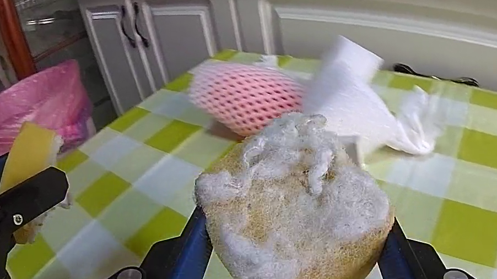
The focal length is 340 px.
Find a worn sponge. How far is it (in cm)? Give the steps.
Pixel: (296, 234)
Edges: (227, 271), (360, 167)
Size in the image = sqrt((360 - 227)^2 + (271 - 167)^2) = 169 px
True size: about 5.3 cm
Distance from the camera = focal length * true size / size in the image = 340 * 5.3 / 169 = 10.7 cm
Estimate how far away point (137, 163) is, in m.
0.36
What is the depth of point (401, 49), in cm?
47.4
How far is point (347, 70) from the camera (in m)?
0.29
